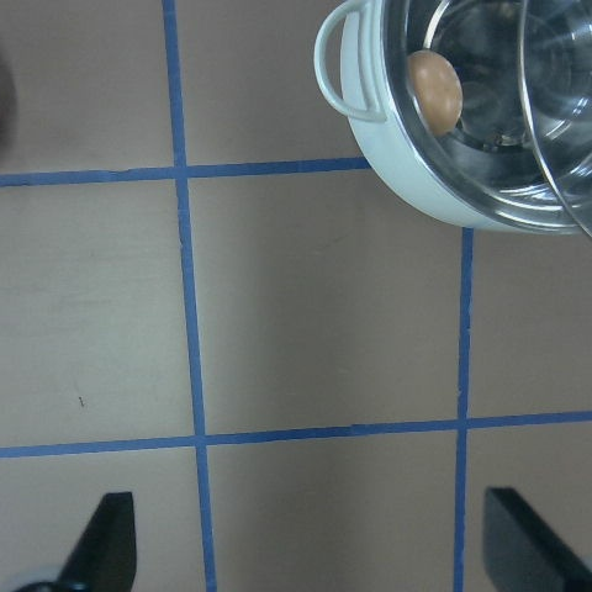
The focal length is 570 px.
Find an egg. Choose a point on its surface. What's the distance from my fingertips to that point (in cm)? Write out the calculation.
Where the fingertips would meet: pixel (303, 502), depth ≈ 16.0 cm
Egg: pixel (433, 77), depth ≈ 38.4 cm
Ahead = object depth − fingertip depth = 38.4 − 16.0 = 22.4 cm
Right of the fingertips ≈ 10.4 cm
Down from the fingertips ≈ -20.6 cm
Straight-line distance = √(ahead² + right² + down²) = √(22.4² + 10.4² + (-20.6)²) = 32.2 cm
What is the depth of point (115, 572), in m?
0.13
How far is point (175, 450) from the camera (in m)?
0.52
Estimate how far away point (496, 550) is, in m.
0.14
